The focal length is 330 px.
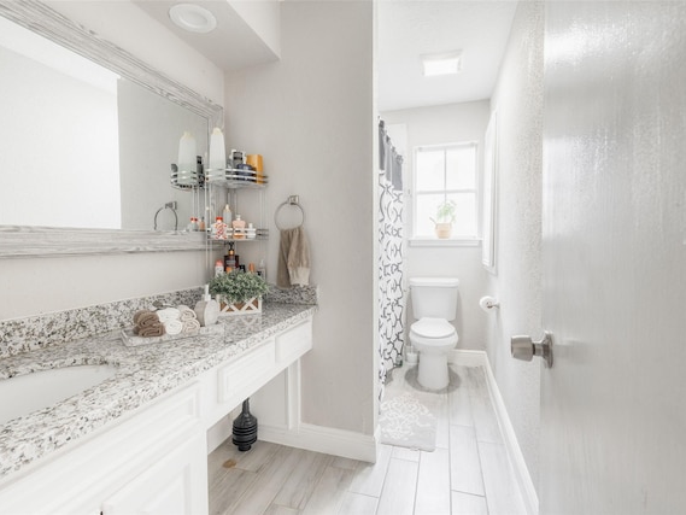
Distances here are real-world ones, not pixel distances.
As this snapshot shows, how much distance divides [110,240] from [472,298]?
283 cm

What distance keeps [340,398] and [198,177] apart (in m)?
1.42

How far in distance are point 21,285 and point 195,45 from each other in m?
1.38

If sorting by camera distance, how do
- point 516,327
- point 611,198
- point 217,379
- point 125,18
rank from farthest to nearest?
point 516,327
point 125,18
point 217,379
point 611,198

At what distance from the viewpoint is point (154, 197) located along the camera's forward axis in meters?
1.52

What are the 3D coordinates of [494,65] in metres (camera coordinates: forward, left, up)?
(2.44, -1.12, 1.42)

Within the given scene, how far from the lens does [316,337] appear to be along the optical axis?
72.6 inches

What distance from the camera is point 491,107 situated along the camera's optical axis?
289cm

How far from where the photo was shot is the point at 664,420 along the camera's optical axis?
0.32 meters

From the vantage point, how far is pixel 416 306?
10.0 ft

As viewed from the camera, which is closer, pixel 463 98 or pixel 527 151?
pixel 527 151

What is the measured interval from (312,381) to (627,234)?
172 centimetres

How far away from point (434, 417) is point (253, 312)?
4.67ft

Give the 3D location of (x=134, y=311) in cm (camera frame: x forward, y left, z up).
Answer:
(140, 89, -23)

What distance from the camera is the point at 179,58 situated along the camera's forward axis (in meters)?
1.65

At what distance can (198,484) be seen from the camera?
101cm

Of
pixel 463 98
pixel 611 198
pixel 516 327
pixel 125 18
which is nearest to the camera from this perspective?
pixel 611 198

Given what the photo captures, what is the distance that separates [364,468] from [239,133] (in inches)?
77.9

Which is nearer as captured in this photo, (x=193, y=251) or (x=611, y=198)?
(x=611, y=198)

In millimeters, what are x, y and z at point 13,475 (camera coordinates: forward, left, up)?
(565, 567, -376)

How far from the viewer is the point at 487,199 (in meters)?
2.72

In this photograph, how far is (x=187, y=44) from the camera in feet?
5.55

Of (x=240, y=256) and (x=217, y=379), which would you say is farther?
(x=240, y=256)
